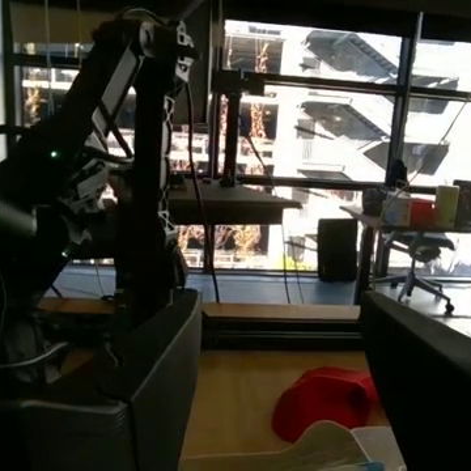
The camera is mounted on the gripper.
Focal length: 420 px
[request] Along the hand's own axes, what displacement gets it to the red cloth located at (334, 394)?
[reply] Right 80 millimeters, down 262 millimeters and forward 264 millimeters.
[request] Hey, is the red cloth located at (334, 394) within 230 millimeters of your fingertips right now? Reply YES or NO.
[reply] NO.
